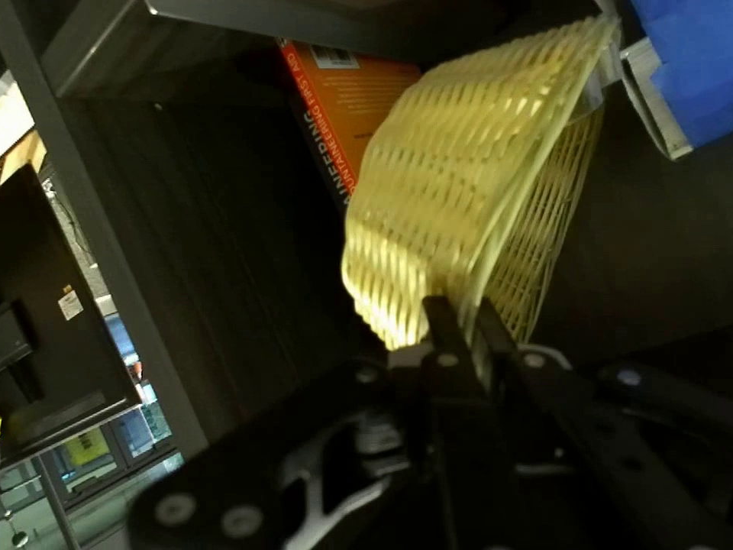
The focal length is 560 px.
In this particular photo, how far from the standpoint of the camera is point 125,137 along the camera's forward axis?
1.155ft

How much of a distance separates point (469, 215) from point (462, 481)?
97 millimetres

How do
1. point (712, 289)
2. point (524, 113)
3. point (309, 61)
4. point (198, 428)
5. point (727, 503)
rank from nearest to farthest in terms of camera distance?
point (727, 503)
point (524, 113)
point (198, 428)
point (309, 61)
point (712, 289)

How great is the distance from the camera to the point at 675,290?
0.478m

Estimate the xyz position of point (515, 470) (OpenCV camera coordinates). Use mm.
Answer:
(23, 30, 86)

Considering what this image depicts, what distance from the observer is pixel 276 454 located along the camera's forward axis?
0.094 meters

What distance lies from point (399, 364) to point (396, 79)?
339 mm

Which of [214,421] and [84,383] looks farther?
[84,383]

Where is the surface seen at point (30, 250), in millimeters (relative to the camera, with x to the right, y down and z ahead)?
(-1159, -85, 1916)

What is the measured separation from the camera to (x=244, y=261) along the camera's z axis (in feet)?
1.268

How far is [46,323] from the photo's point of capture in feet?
6.234

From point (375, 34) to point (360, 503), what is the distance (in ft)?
1.144

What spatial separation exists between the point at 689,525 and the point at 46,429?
2276 millimetres

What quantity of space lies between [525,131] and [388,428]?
0.313 feet

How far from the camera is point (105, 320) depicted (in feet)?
6.063

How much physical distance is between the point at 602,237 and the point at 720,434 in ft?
1.420

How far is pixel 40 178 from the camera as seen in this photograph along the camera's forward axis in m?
1.943

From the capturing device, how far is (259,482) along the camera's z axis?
88 mm

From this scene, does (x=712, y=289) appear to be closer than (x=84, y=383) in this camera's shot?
Yes

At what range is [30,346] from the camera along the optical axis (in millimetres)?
1923

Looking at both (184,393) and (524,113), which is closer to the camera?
(524,113)

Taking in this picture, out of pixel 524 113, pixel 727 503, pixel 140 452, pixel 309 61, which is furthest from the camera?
pixel 140 452

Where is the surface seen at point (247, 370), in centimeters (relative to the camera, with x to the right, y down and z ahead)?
(-7.6, 6.0, 35.4)
